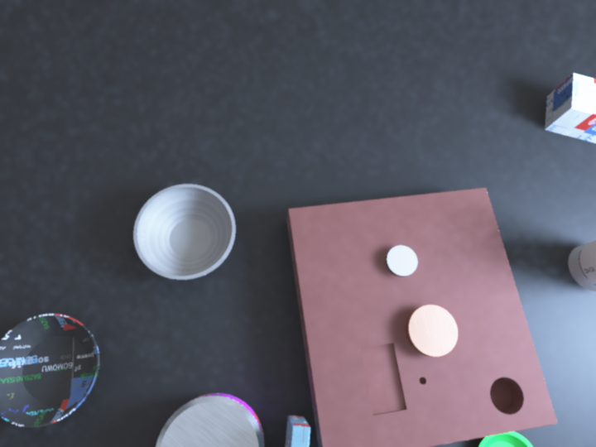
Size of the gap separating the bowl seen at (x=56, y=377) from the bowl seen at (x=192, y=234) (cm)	6.9 cm
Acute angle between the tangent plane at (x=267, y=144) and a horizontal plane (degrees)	0 deg
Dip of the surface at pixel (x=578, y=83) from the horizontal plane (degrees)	0 deg
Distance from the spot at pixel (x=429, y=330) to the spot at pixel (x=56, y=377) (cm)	32.1 cm
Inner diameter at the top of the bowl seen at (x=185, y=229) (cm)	8.6 cm
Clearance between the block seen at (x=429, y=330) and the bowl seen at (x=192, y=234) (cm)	5.1 cm
